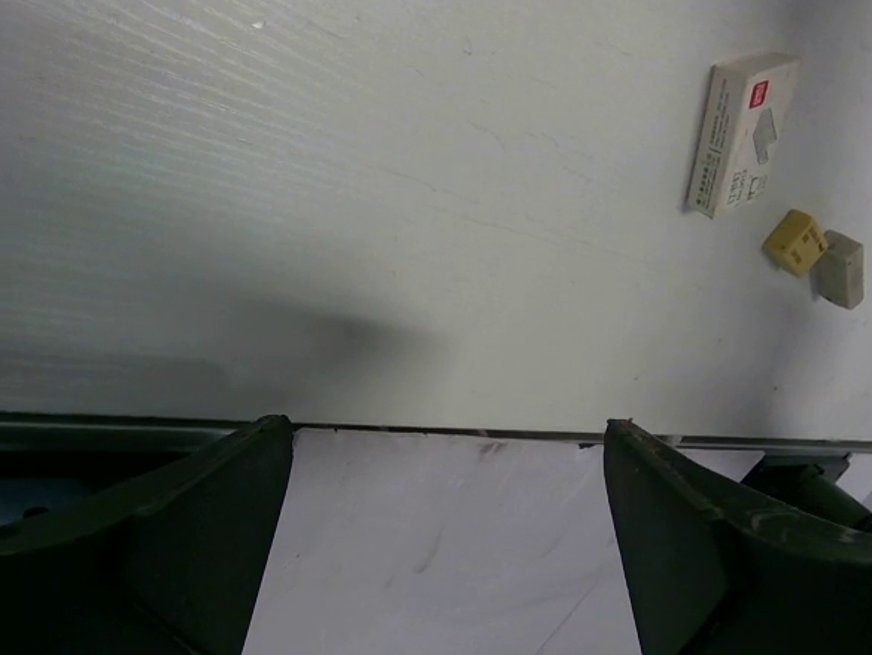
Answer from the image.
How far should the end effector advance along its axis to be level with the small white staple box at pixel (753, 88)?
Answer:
0.122 metres
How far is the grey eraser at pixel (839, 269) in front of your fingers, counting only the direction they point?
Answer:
0.158 metres
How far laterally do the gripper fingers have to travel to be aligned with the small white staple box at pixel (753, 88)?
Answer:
right by 0.105 metres
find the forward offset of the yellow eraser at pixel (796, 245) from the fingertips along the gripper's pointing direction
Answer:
0.144 metres
